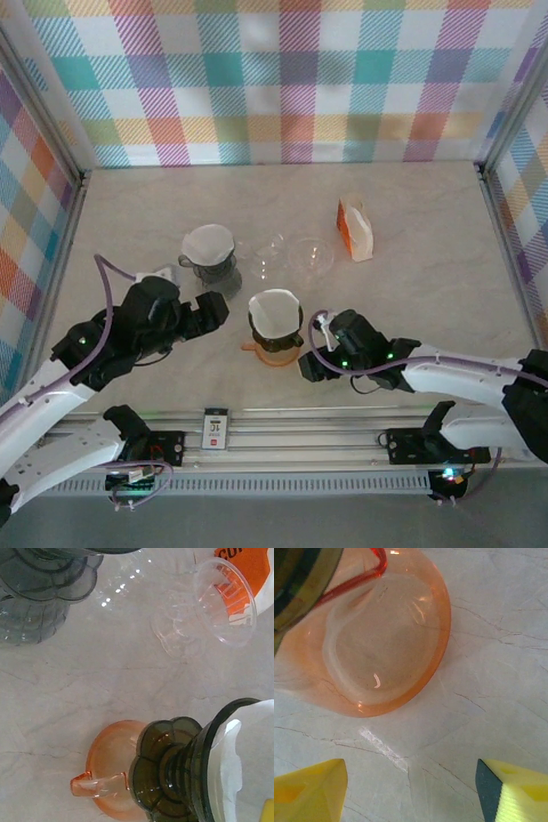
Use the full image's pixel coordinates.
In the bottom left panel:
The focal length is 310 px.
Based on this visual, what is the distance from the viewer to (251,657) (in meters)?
0.509

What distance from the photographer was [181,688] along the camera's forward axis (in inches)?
15.95

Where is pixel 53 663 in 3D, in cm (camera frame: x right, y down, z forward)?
(-8.5, -2.1, 30.8)

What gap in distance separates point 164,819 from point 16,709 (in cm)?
16.3

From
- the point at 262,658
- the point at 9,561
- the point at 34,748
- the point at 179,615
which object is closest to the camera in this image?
the point at 9,561

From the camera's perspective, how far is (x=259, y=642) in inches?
20.95

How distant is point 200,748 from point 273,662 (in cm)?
41.7

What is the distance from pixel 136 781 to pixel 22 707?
130mm

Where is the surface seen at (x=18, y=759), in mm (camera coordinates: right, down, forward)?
(-108, 68, 268)

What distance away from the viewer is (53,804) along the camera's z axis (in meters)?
0.278

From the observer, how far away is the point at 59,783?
0.285 m

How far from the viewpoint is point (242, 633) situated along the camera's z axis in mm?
493

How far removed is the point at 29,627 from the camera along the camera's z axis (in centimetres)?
26.1

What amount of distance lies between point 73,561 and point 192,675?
243 mm

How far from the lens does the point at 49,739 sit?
289mm

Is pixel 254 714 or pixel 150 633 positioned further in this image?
pixel 150 633

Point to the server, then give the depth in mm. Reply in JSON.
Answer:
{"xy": [111, 781], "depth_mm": 244}

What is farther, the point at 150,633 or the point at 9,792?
the point at 150,633
